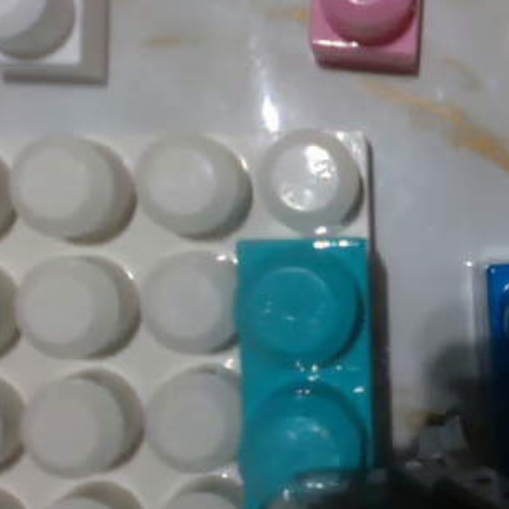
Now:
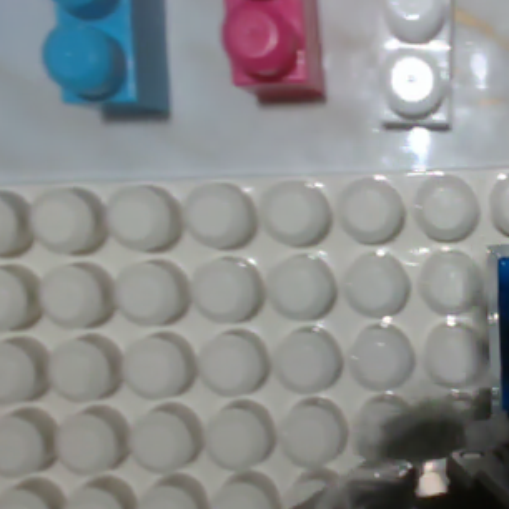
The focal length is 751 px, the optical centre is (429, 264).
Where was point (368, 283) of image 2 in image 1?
out of view
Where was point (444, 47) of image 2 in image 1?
out of view
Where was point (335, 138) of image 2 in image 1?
out of view
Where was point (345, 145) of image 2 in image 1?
out of view
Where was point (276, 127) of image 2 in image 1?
out of view
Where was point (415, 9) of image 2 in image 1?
out of view
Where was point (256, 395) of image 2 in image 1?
out of view
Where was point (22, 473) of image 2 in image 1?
out of view
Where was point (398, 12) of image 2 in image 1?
out of view
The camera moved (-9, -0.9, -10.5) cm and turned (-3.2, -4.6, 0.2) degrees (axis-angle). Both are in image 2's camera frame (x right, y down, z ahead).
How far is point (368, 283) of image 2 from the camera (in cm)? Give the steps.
Match in image 1: out of view, so can't triangulate
Depth by eye ≈ 31.6 cm
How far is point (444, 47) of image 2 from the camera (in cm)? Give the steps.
Match in image 1: out of view, so can't triangulate
Depth by eye ≈ 32.2 cm
